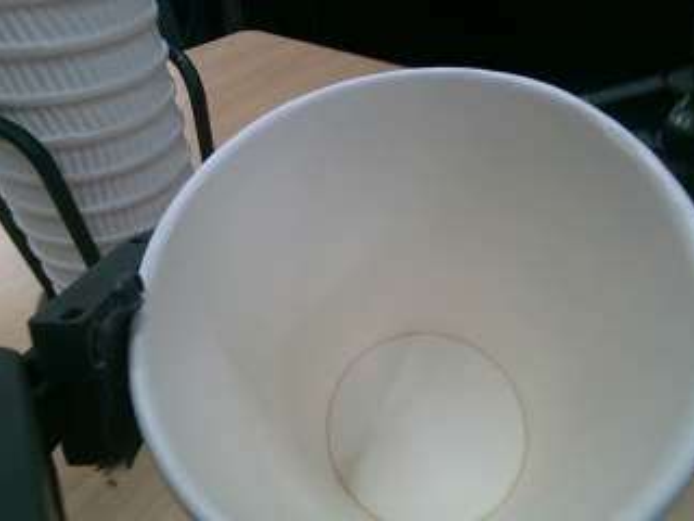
Between the spot at pixel (653, 272) and the spot at pixel (250, 328), the one that comes first in depth is the spot at pixel (653, 272).
Straight-line distance, the spot at pixel (630, 194) to the spot at pixel (298, 433): 8 cm.
The spot at pixel (298, 433) is at a depth of 11 cm.
The direct distance between the spot at pixel (250, 328) and the spot at pixel (369, 341) works out to 5 cm.
The spot at pixel (558, 276) and the spot at pixel (653, 272) sit about 2 cm from each other.
Depth-wise, of the spot at pixel (369, 341) and the spot at pixel (630, 194), the nearer is the spot at pixel (630, 194).
The spot at pixel (558, 276) appears at a camera distance of 9 cm.
